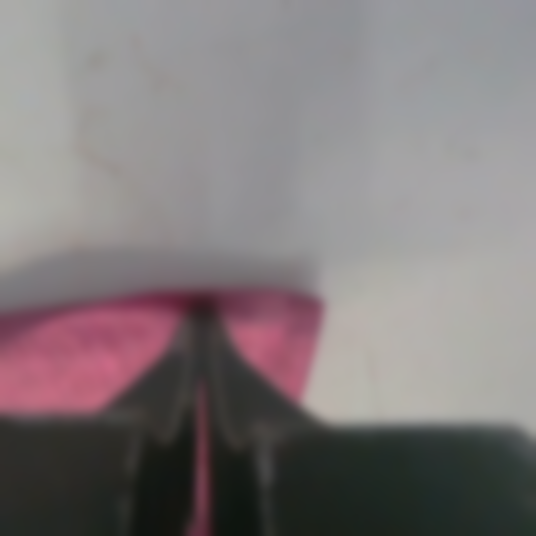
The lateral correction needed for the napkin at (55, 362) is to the left.
